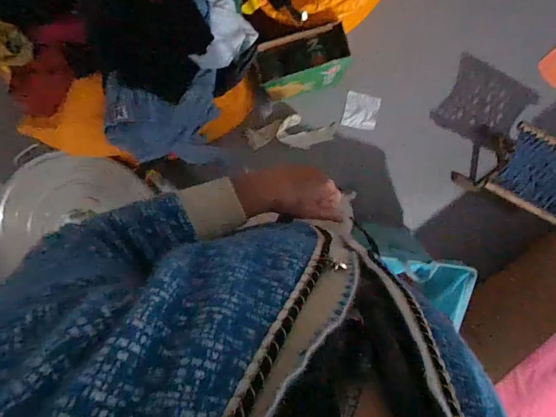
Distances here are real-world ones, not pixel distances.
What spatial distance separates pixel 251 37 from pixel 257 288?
802mm

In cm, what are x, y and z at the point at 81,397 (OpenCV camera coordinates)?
(-8.8, 8.6, 17.8)

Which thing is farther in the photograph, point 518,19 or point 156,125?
point 518,19

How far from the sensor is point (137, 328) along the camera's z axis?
0.677 ft

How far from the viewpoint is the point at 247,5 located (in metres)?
0.984

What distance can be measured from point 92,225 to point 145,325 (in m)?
0.227

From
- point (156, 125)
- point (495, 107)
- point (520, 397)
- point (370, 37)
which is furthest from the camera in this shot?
point (370, 37)

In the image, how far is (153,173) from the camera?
3.548 feet

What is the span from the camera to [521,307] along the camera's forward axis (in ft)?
3.969

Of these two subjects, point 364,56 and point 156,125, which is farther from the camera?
point 364,56

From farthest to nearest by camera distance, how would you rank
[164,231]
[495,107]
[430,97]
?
[430,97]
[495,107]
[164,231]

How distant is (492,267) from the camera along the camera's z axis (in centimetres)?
130.3

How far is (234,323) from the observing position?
0.226 m

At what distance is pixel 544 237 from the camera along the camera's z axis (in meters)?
1.071

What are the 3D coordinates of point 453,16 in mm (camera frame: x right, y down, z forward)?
(772, -844, 1502)

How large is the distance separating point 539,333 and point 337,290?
4.287 feet

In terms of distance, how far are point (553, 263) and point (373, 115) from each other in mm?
791

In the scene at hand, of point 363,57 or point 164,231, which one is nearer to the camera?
point 164,231

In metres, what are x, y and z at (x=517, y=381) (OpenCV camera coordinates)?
(0.705, 0.508, 0.975)

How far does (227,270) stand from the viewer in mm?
264

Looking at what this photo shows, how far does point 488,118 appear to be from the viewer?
127.8 cm

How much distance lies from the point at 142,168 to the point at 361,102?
79.2 cm

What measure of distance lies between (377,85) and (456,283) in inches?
43.96
